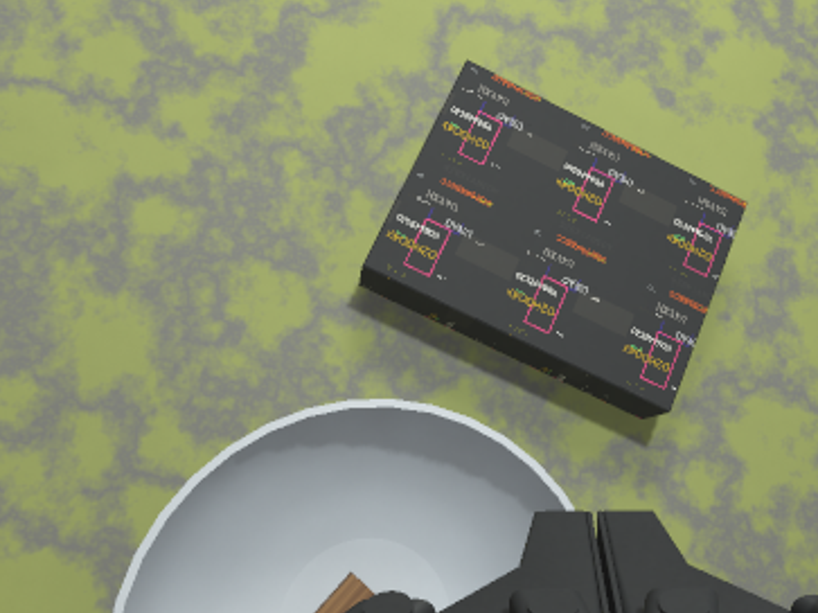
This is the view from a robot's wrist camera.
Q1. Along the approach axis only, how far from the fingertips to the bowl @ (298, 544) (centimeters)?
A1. ~21.9 cm

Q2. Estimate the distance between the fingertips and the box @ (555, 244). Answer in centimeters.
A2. ~28.0 cm

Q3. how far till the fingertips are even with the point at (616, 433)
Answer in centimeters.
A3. ~27.3 cm

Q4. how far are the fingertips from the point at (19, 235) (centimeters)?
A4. ~34.6 cm

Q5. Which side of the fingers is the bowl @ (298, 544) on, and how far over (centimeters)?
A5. left: 9.6 cm

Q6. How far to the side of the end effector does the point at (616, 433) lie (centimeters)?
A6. right: 4.1 cm

